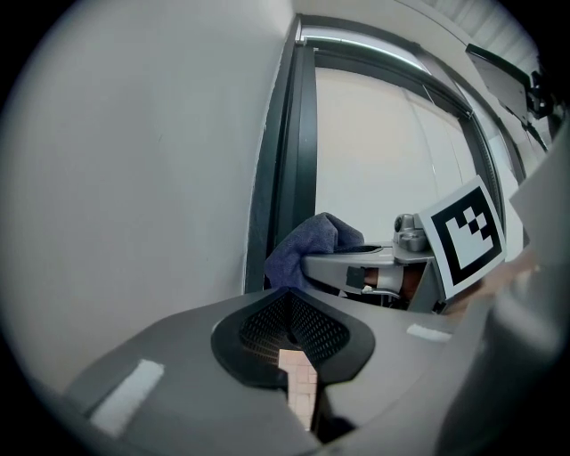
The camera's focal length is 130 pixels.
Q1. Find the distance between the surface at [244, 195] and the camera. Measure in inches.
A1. 7.4 inches

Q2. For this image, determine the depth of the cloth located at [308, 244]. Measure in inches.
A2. 5.9 inches

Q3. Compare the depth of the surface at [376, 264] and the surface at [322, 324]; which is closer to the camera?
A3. The surface at [322, 324]

